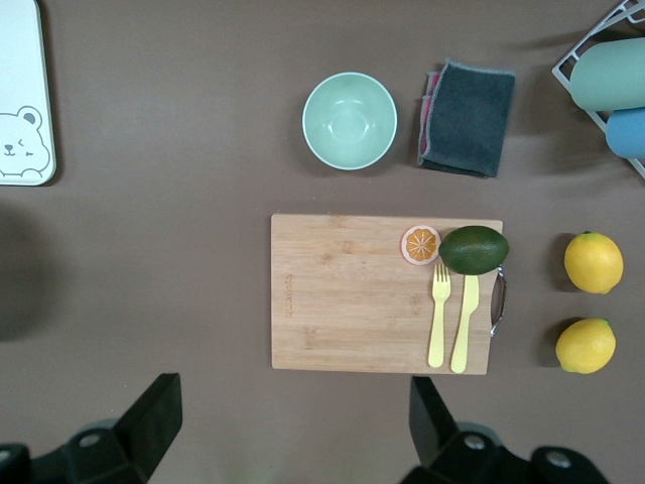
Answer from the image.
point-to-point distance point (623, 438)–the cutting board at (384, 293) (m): 0.46
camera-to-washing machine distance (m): can't see any washing machine
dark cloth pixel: (467, 118)
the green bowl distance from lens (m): 0.53
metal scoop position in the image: not in this picture
